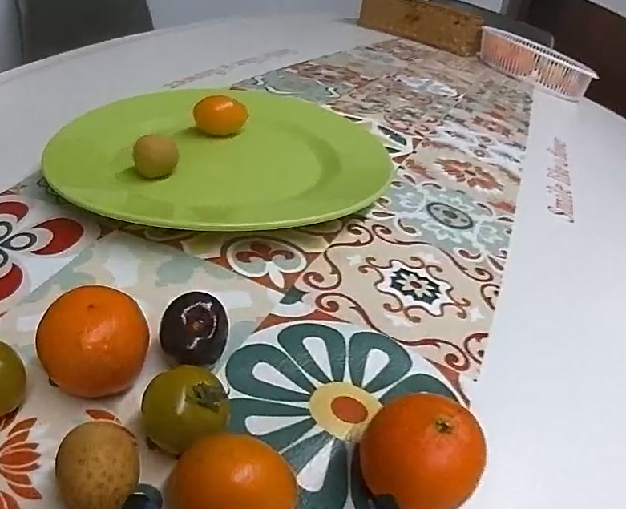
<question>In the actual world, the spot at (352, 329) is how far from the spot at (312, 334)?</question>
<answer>0.019m</answer>
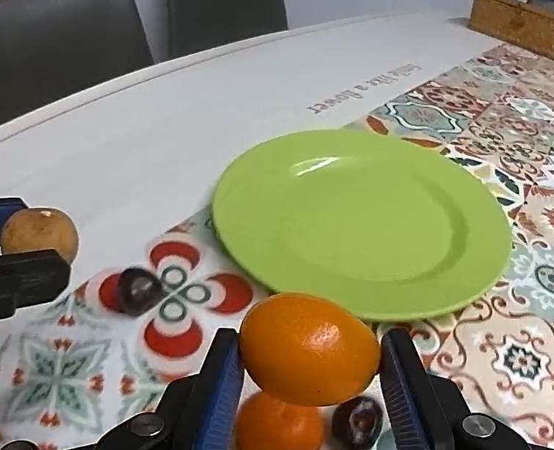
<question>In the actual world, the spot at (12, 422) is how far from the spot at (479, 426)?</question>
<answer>0.227m</answer>
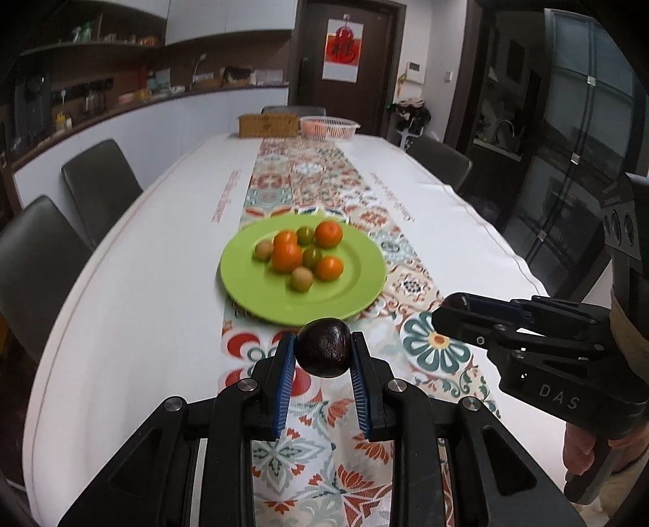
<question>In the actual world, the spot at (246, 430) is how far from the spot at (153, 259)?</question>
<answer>0.369m</answer>
